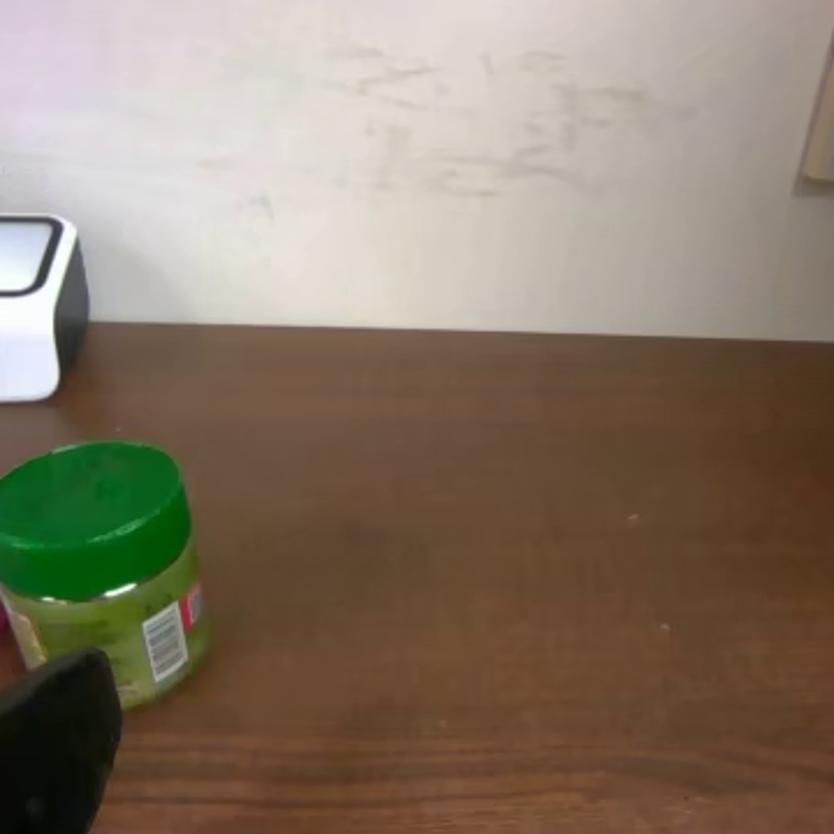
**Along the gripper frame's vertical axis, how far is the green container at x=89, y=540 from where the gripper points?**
6.8 centimetres down.

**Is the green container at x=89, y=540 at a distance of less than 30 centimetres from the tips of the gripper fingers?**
Yes.

